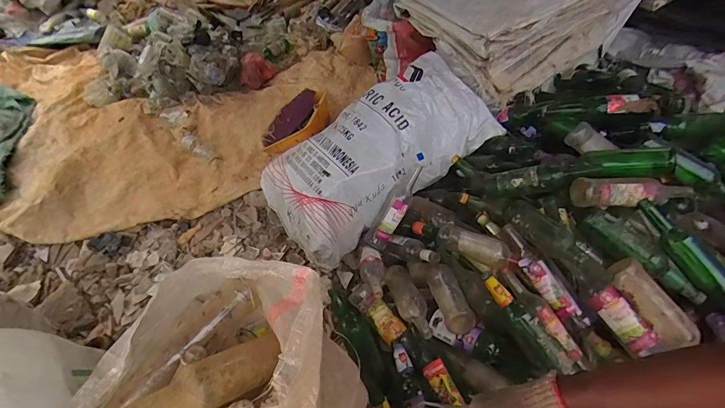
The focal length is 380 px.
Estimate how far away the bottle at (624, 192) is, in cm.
91.2
